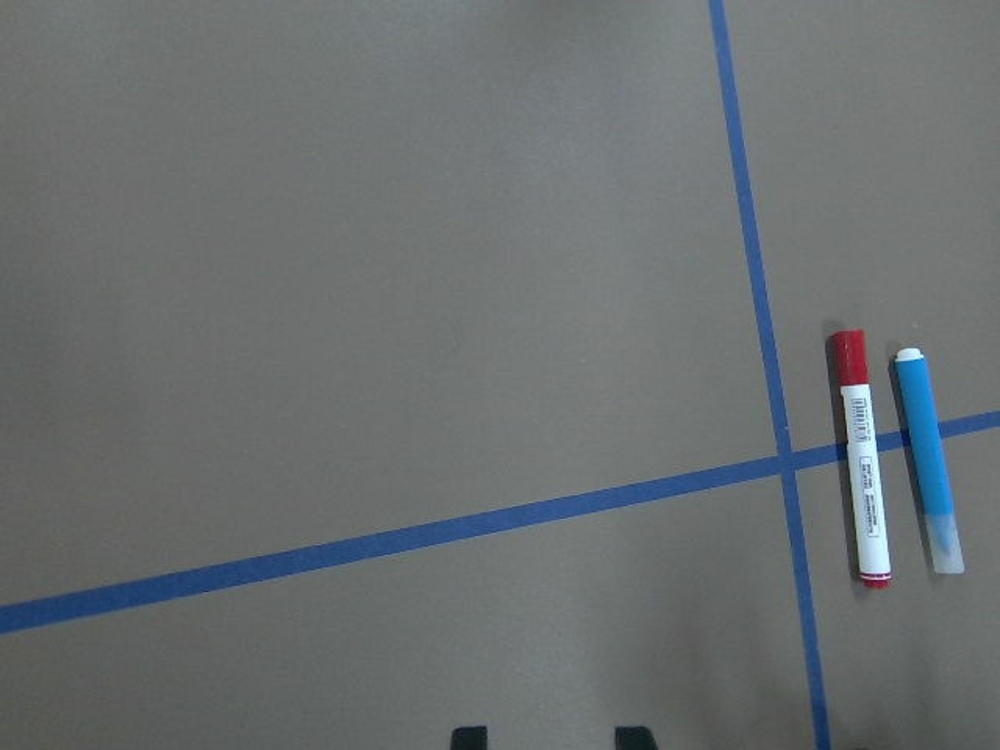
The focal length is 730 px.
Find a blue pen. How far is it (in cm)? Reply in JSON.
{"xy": [911, 366], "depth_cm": 41.8}
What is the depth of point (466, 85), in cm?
34.2
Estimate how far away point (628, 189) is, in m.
0.370
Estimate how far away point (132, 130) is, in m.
0.289
